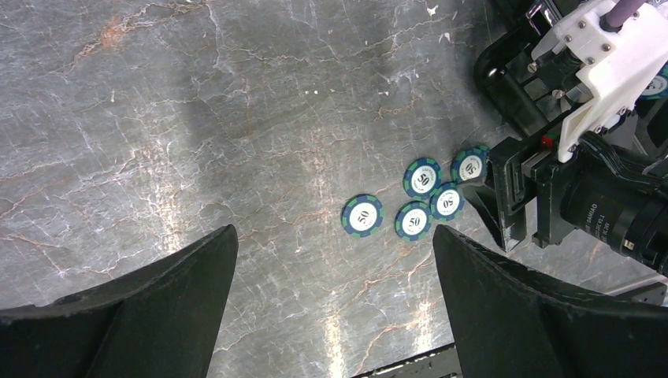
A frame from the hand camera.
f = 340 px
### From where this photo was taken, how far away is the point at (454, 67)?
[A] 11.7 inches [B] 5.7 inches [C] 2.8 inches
A

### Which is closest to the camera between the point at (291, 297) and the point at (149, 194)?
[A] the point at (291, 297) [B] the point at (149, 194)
B

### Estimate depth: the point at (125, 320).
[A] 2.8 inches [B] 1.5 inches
A

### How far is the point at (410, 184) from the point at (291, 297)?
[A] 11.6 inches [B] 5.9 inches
B

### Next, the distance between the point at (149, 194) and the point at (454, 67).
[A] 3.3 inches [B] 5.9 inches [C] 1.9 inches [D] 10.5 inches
D

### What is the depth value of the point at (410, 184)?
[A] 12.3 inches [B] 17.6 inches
A

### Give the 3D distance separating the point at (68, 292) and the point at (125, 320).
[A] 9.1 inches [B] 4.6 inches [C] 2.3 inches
A

